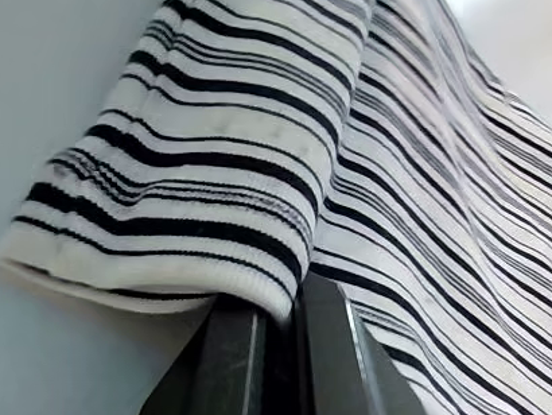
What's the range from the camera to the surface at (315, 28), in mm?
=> The surface at (315, 28) sits about 126mm away.
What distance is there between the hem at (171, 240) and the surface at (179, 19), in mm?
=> Just about 67mm.
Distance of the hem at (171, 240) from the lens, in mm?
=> It's about 82mm away.
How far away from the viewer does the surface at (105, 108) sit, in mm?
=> About 97mm from the camera.
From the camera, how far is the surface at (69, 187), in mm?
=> Close to 86mm.
